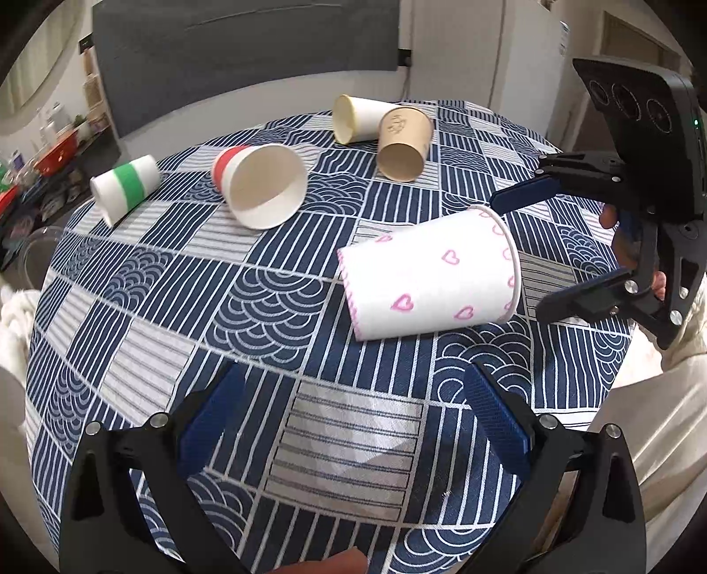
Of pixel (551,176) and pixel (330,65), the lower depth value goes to pixel (551,176).
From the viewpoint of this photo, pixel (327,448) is 12.6 cm away.
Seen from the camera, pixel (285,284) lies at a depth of 19.3 cm.
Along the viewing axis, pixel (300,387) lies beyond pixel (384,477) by 3.1 cm.
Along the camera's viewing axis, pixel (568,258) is 22.0 cm out.
